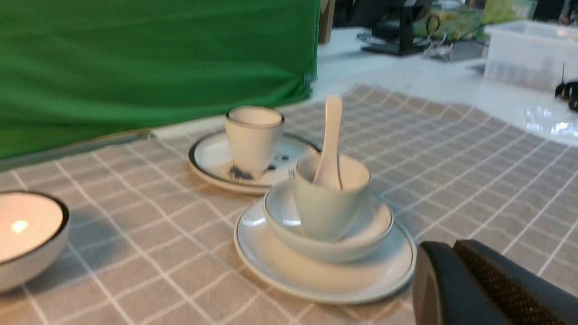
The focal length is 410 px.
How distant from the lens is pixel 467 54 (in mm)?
1529

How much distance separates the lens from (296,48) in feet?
2.75

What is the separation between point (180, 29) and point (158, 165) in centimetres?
23.4

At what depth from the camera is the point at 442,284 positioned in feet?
0.30

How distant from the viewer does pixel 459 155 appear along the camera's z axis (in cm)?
68.7

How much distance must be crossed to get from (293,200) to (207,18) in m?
0.39

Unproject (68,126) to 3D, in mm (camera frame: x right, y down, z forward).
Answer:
(-311, -58, 573)

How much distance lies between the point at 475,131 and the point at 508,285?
782 millimetres

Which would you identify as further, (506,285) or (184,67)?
(184,67)

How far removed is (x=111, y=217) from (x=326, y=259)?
0.779 ft

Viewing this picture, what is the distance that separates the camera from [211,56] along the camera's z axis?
704mm

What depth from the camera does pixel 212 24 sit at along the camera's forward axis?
0.69m

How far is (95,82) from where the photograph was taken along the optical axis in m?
0.58

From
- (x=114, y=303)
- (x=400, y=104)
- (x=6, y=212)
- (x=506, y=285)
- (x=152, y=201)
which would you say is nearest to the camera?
(x=506, y=285)

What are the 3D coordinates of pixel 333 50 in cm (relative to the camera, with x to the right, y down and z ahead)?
(15.1, -42.0, 146.2)

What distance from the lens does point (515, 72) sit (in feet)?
4.01

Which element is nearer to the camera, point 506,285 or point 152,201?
point 506,285

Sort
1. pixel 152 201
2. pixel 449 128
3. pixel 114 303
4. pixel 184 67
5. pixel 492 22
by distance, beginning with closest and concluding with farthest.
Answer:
pixel 114 303 < pixel 152 201 < pixel 184 67 < pixel 449 128 < pixel 492 22

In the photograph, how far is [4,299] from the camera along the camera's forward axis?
0.33m

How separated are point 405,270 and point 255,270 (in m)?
0.14

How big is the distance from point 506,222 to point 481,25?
1797mm

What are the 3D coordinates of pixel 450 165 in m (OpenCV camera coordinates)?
(0.253, -0.003, 0.647)

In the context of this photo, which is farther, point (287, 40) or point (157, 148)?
point (287, 40)
